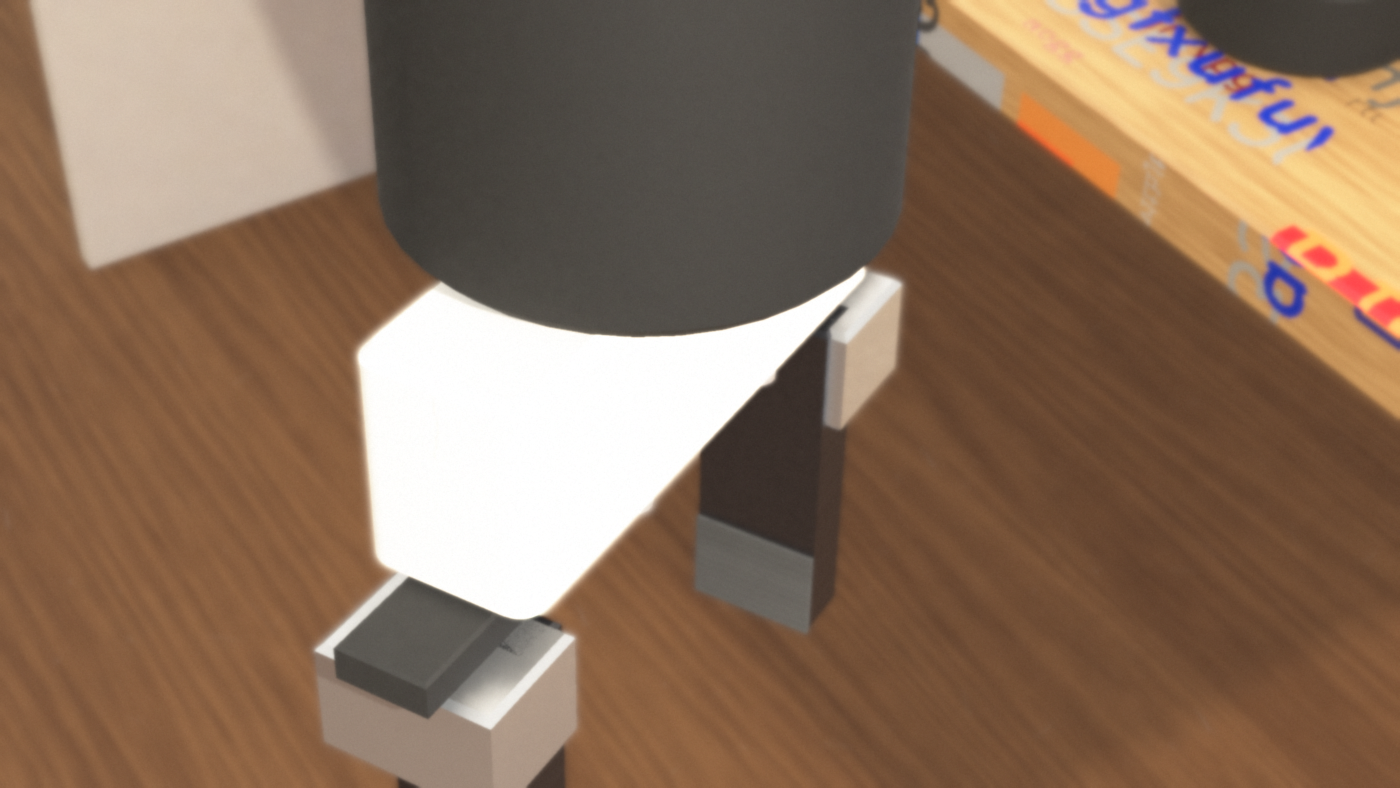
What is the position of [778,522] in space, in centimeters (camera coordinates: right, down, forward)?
(1.3, 2.1, 37.1)

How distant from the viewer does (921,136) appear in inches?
85.29

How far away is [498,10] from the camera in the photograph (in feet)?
0.816

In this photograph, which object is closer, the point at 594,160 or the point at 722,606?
the point at 594,160

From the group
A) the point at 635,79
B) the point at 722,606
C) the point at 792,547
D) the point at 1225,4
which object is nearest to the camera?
the point at 635,79

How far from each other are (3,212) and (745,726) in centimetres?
88.5

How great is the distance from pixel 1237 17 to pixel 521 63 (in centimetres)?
51.5

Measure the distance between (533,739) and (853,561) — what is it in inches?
57.51

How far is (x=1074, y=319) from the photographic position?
77.38 inches

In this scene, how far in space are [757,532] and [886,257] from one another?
1.664 m

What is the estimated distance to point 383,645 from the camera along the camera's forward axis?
280 millimetres

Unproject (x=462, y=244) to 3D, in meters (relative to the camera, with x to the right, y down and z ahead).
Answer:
(-0.028, -0.018, 0.271)

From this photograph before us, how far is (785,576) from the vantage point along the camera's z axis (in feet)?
1.233

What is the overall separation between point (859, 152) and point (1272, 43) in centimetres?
48.7

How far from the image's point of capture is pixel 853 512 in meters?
1.782

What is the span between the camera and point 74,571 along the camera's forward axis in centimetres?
171.9

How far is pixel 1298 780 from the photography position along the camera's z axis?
159.1 centimetres

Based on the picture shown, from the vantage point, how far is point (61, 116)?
1885 mm

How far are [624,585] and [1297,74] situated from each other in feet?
3.452

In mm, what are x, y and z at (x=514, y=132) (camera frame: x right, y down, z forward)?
(-21, -30, 257)

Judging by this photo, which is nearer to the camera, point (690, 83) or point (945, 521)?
point (690, 83)

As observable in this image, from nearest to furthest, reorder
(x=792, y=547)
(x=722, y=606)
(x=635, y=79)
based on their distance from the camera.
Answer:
(x=635, y=79) → (x=792, y=547) → (x=722, y=606)

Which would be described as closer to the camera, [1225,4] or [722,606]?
[1225,4]
